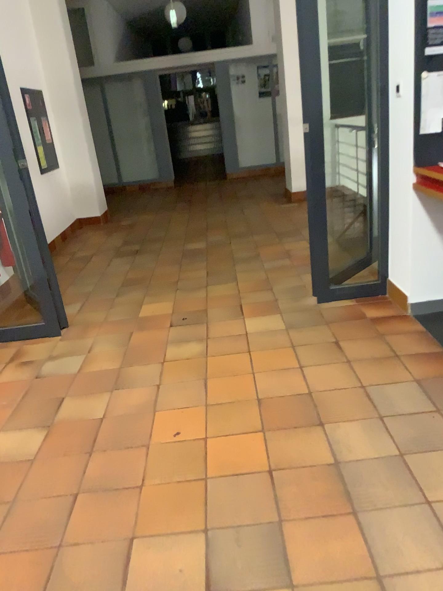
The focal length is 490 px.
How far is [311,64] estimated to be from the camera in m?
2.86

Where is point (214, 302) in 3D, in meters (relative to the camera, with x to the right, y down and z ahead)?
(-0.04, 0.10, 3.63)

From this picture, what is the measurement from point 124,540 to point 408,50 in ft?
8.56

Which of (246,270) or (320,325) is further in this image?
(246,270)

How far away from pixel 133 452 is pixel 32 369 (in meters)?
1.17

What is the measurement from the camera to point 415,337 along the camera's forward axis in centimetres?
272

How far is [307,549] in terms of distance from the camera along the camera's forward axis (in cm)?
153

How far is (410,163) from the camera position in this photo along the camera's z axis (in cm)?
270

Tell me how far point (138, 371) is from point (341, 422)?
1194mm

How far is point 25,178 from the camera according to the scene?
3.17 meters

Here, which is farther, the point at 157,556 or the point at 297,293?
the point at 297,293

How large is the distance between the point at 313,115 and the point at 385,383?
65.8 inches

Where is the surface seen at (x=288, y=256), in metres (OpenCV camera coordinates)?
(0.62, -0.30, 4.47)

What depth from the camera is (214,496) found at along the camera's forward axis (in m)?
1.79

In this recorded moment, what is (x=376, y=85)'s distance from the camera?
290 cm

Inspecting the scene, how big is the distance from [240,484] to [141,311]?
1995 mm

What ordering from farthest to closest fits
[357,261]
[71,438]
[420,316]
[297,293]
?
[357,261] → [297,293] → [420,316] → [71,438]

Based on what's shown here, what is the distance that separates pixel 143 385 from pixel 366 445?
3.96ft

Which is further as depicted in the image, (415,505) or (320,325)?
(320,325)

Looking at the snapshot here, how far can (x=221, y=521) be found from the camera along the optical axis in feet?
5.49

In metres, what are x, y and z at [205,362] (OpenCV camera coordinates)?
(-0.09, 0.42, 2.78)

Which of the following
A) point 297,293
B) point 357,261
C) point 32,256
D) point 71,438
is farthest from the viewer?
point 357,261

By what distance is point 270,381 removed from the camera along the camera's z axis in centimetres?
251
